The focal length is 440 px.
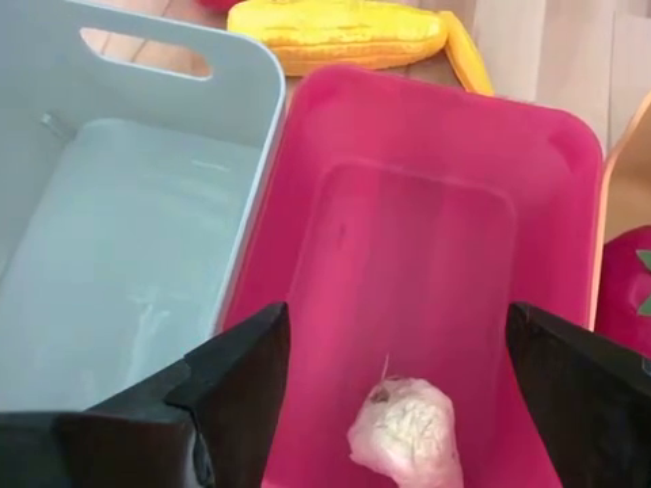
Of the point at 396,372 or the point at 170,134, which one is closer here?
the point at 396,372

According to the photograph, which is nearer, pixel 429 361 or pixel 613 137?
pixel 429 361

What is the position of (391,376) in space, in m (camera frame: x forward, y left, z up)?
(0.206, -0.031, -0.063)

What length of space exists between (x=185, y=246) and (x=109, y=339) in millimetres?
56

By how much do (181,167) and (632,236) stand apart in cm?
21.8

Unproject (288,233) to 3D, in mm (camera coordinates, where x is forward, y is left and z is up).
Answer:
(200, 16, 5)

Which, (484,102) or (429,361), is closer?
(484,102)

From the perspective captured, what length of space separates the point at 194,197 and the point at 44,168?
77 mm

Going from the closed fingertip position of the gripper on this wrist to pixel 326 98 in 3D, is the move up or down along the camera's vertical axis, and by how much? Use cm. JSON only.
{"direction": "up", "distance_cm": 8.3}

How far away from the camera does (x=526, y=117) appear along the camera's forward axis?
17.6 cm

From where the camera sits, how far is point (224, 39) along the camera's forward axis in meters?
0.170

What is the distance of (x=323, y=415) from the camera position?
0.662ft

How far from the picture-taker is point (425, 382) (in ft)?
0.585

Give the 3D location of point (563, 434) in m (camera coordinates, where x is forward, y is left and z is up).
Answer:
(0.078, -0.044, -0.036)

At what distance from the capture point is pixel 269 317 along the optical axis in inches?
3.81

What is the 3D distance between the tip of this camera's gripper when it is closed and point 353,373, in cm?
10.7

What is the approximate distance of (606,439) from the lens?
6.6cm

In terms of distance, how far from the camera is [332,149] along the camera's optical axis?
8.97 inches

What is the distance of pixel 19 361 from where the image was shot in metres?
0.214

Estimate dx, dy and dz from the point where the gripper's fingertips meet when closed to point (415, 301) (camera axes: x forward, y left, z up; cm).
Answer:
(10.7, -2.7, -0.8)

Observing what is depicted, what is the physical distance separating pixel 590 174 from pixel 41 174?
0.851 feet

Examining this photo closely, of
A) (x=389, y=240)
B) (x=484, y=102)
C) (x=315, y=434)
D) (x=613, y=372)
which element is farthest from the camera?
(x=389, y=240)

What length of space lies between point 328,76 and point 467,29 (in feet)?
0.434

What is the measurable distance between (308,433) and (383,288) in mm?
76

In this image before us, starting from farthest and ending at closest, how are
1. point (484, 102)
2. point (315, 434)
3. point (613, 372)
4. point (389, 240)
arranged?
point (389, 240) > point (315, 434) > point (484, 102) > point (613, 372)

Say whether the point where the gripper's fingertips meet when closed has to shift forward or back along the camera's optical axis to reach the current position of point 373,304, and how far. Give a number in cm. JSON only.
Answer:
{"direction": "forward", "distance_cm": 10.8}

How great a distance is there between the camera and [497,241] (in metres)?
0.222
